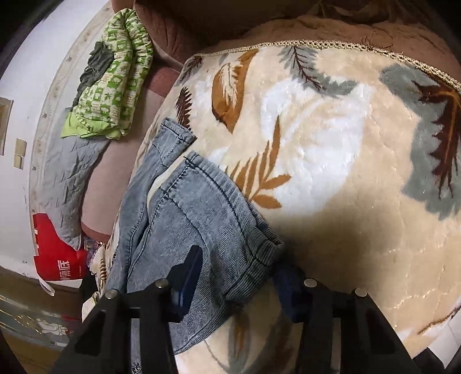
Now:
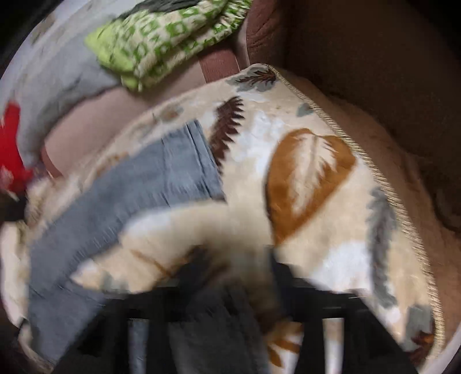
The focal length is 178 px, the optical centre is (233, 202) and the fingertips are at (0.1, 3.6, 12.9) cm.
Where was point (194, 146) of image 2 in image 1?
[170, 130]
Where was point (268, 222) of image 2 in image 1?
[222, 123]
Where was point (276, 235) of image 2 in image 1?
[230, 125]
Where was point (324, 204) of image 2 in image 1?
[244, 85]
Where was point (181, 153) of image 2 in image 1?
[165, 140]
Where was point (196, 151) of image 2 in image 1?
[172, 131]
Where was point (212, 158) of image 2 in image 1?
[182, 126]
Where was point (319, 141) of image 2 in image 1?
[231, 62]
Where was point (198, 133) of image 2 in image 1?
[170, 123]
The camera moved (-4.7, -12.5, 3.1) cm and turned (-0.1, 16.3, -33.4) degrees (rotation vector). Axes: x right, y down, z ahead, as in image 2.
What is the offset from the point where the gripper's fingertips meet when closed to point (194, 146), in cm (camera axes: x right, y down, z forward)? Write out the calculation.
In image 1: (170, 130)
Lens distortion: too large to triangulate
Depth ≈ 24.3 cm
Right of the camera ≈ -5.5 cm
Down from the camera ≈ -8.0 cm
Offset = (right, down, depth) - fingertips = (-5.5, -8.0, 24.3) - (0.1, 3.6, 12.9) = (-5.6, -11.6, 11.4) cm
Would closing now pinch that exact spot? no
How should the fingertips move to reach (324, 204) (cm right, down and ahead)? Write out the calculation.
In image 1: (244, 85)
Lens distortion: too large to triangulate
Depth ≈ 15.5 cm
Right of the camera ≈ 8.8 cm
Down from the camera ≈ 0.3 cm
Offset = (right, down, depth) - fingertips = (8.8, 0.3, 15.5) - (0.1, 3.6, 12.9) = (8.7, -3.3, 2.6) cm
Would closing now pinch that exact spot? no
